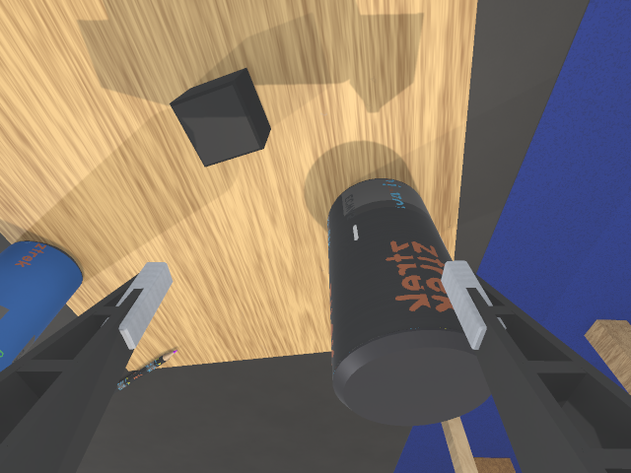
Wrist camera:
Prompt: From this vantage point, how far off is the can at (395, 311), in centimetres?
Response: 12.0 cm

Prompt: quick check: the spot at pixel (221, 397) or the spot at pixel (401, 284) closer to cam?
Response: the spot at pixel (401, 284)

Prompt: Measure the straight-line distance from the block at (223, 117) to the pencil at (144, 371). I need it in centimetres.
Response: 28.8 cm

Prompt: If you measured straight from the spot at pixel (391, 161) to the can at (395, 311) with a ruler, what would you get, in centimetres?
Response: 11.1 cm

Prompt: More than 40 cm between the camera and the spot at pixel (341, 141)? (yes/no)
Response: no

Prompt: Looking at this photo, what's the depth of the block at (223, 117), in centimetres?
Response: 15.4 cm

